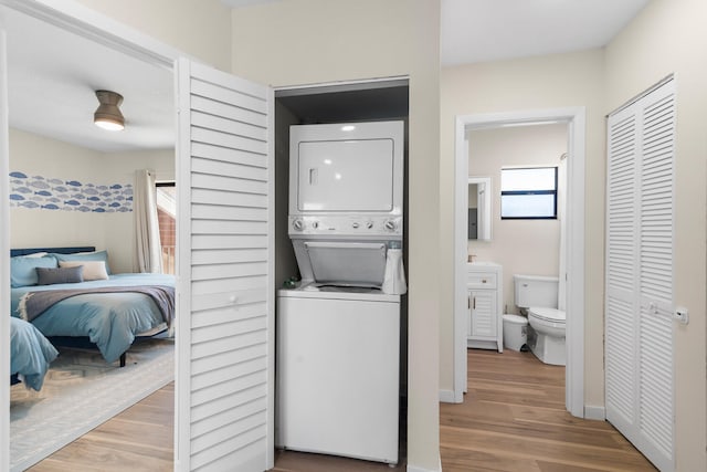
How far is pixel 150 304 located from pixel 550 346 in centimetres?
409

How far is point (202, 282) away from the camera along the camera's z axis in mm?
1667

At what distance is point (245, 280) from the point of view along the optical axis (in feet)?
5.98

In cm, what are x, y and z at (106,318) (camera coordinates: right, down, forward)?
(-225, 75, 317)

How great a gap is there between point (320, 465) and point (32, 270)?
14.4 feet

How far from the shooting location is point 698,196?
1629mm

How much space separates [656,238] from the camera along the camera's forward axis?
1.94 meters

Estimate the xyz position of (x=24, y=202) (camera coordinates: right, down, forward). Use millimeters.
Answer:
(-4283, -432, 4547)

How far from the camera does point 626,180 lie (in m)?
2.20

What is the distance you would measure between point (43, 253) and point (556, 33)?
19.7 feet

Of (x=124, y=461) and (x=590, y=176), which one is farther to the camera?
(x=590, y=176)

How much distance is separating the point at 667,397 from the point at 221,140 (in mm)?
2654

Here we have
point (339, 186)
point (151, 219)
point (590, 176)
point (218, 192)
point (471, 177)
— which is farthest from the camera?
point (151, 219)

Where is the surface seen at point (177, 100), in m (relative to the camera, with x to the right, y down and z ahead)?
(-0.82, -0.63, 1.62)

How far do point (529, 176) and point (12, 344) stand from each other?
4.94 metres

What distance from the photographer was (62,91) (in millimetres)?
3303

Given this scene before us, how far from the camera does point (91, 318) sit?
3.20 m

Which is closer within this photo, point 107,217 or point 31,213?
point 31,213

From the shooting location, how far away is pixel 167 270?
6.04 meters

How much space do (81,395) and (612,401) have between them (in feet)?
12.9

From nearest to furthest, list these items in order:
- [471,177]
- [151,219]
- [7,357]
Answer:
[7,357] → [471,177] → [151,219]

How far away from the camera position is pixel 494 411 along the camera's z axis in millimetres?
2531
